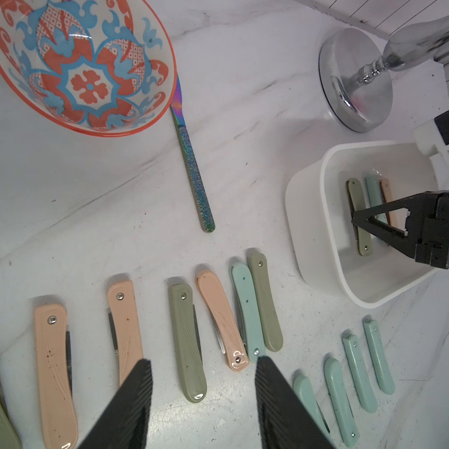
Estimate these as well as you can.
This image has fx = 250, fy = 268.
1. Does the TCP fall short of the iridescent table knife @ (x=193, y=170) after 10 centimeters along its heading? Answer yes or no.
yes
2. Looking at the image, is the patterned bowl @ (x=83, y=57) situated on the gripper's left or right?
Hmm, left.
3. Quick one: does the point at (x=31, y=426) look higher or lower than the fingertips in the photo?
The point at (x=31, y=426) is lower in the photo.
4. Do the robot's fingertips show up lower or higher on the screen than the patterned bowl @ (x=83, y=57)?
In the picture, the robot's fingertips appear lower than the patterned bowl @ (x=83, y=57).
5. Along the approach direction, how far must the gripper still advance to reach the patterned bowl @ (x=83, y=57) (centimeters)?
19.0 centimeters along the approach axis.
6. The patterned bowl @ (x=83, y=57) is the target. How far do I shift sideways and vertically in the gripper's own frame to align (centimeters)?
Move the gripper 9.5 centimeters to the left and 11.1 centimeters up.
